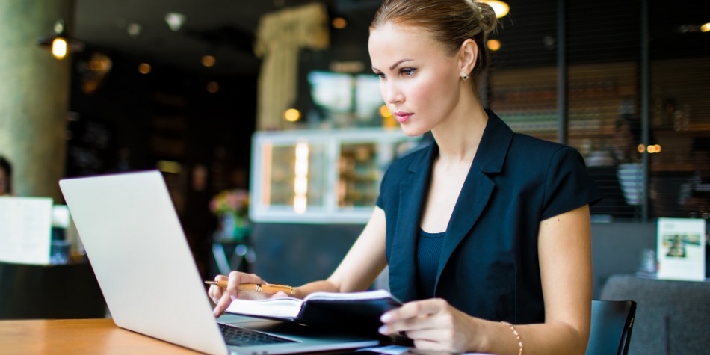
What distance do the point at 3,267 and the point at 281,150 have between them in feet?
13.7

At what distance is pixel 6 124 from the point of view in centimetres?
398

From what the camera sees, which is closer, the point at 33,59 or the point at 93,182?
the point at 93,182

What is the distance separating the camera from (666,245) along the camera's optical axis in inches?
114

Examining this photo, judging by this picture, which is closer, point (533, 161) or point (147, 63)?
point (533, 161)

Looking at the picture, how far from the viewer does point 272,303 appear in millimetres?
1076

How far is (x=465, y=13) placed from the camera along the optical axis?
4.40ft

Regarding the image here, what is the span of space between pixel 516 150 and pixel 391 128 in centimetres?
544

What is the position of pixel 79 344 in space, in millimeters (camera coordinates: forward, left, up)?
(941, 401, -244)

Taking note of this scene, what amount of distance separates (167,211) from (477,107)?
781 mm

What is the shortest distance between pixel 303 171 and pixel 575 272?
604 cm

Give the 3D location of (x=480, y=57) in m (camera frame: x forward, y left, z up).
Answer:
(1.40, -0.27, 0.26)

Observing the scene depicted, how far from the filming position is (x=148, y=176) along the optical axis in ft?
2.66

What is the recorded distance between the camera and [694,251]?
2.86 m

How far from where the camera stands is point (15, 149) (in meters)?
4.00

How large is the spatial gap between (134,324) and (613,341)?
2.87 ft

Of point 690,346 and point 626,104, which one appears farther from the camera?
point 626,104

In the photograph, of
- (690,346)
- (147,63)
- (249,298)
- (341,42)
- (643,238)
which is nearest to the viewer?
(249,298)

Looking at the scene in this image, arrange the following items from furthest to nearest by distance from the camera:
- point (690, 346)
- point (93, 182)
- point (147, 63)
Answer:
point (147, 63)
point (690, 346)
point (93, 182)

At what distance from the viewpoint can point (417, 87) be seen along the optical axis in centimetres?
123

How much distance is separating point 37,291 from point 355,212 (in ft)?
12.2

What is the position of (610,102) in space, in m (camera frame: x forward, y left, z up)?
(4.16, -1.65, 0.49)

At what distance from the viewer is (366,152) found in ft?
22.5
